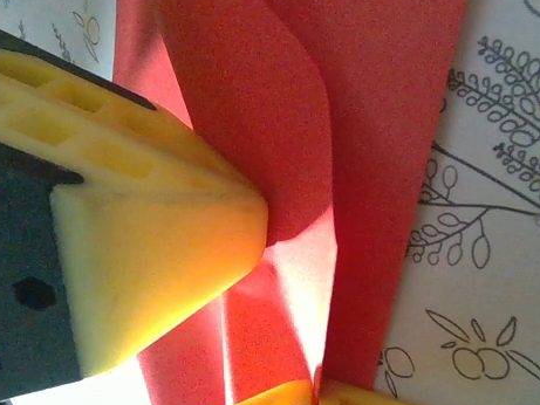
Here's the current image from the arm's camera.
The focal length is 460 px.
I want to know how far the spot at pixel <57, 295> is from the paper near <384, 90>. Tell me briefly. Just about 5.8 cm.
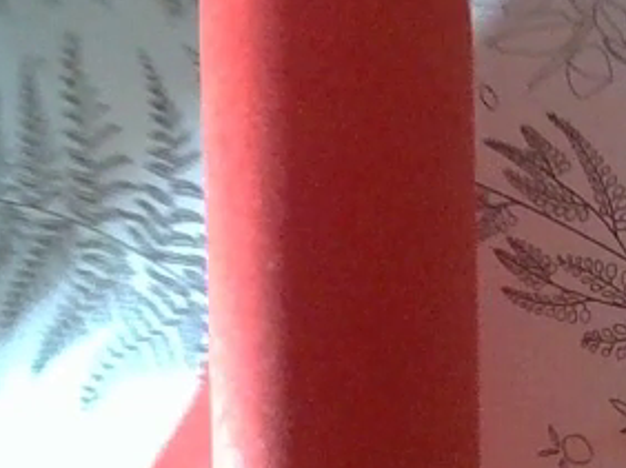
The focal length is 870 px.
I want to know how far the paper near <334, 262> is from the spot at pixel <624, 214>. Tell me briefly. Just about 12.5 cm.
